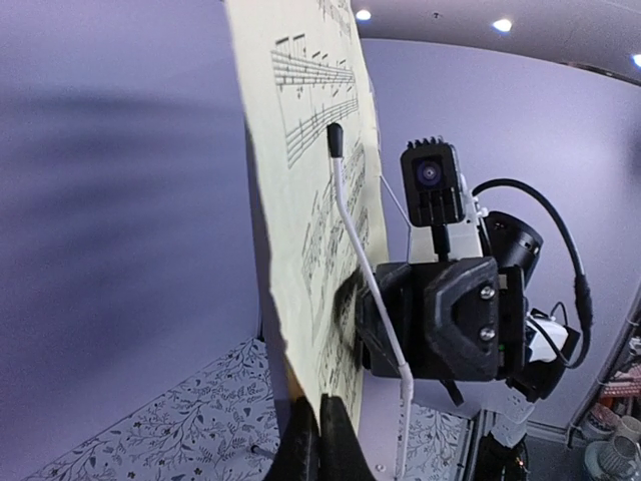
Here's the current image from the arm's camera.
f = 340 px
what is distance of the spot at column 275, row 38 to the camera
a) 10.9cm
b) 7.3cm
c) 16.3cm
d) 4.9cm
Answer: b
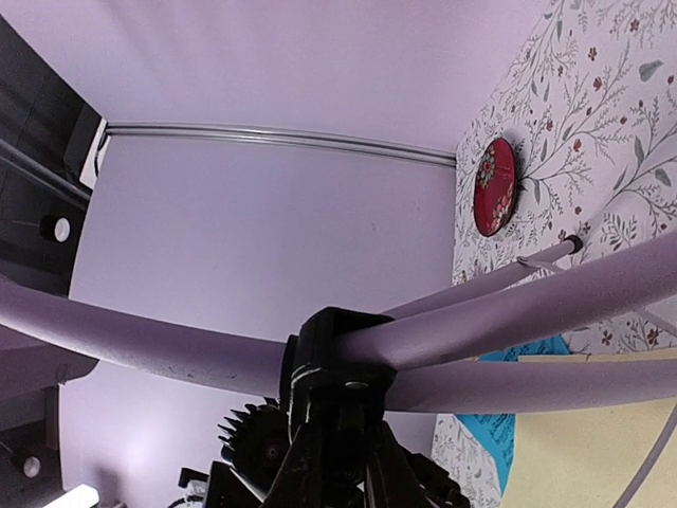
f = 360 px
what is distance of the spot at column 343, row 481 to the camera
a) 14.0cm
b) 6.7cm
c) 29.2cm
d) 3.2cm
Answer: b
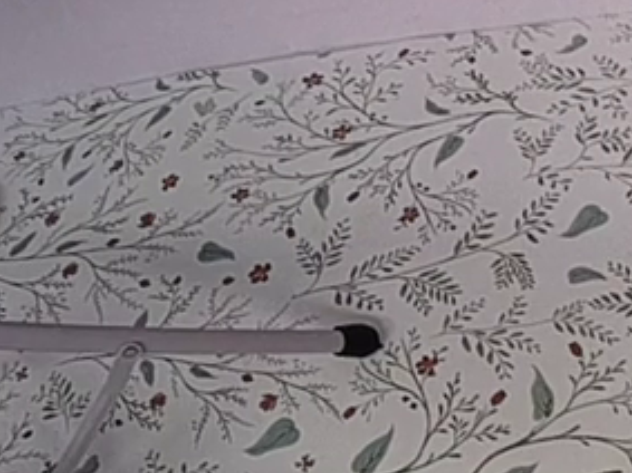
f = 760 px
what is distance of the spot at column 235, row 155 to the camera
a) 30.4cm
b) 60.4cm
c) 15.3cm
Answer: b
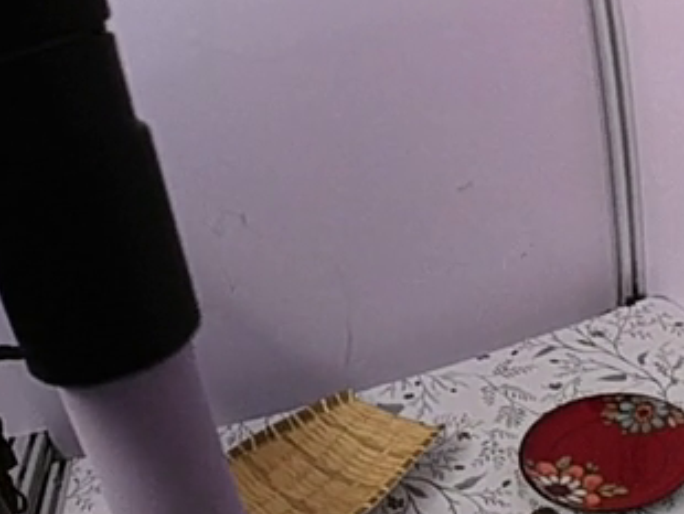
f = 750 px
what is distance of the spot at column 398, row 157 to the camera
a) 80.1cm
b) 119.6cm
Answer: a
